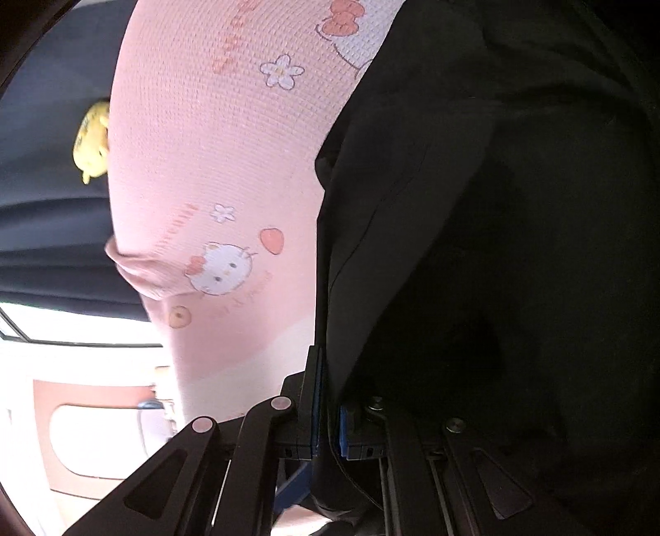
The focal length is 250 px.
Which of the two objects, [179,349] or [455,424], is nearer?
[455,424]

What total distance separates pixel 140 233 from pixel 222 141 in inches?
9.84

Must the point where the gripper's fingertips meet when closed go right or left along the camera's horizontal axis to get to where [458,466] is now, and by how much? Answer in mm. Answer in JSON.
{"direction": "right", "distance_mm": 33}

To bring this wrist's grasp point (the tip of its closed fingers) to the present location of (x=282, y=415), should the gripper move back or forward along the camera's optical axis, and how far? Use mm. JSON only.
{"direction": "back", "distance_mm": 56}

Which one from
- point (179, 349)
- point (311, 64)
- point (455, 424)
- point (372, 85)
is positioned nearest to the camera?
point (455, 424)

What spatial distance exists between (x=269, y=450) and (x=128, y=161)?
389 millimetres

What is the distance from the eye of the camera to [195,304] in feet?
1.522

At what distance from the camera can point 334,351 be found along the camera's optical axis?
0.102 meters

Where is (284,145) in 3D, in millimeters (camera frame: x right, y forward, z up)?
(-53, 271, 163)

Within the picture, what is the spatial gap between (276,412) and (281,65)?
0.948 ft

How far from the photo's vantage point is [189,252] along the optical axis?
0.411 metres

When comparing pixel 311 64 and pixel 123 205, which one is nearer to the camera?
pixel 311 64

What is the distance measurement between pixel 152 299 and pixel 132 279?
0.203 ft

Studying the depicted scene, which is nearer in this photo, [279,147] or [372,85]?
[372,85]

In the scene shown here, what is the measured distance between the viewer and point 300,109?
23.2cm

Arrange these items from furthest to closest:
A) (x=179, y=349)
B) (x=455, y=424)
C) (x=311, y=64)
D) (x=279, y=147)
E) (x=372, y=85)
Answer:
(x=179, y=349) → (x=279, y=147) → (x=311, y=64) → (x=372, y=85) → (x=455, y=424)

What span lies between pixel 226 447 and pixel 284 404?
2.5 centimetres

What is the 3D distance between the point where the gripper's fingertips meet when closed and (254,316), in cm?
37.1

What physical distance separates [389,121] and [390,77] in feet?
0.127

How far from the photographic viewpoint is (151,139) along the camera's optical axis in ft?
0.759

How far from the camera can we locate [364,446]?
0.213 ft

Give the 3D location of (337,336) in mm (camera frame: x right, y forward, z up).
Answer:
(4, 103, -23)

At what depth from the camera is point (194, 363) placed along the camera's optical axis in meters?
0.428

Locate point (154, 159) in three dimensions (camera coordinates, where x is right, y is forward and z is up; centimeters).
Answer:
(-24.0, 25.8, 16.7)

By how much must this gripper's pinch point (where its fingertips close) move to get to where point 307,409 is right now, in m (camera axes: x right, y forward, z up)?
(-0.009, -0.050, -0.008)

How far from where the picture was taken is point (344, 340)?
10.0cm

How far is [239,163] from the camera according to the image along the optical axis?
289 mm
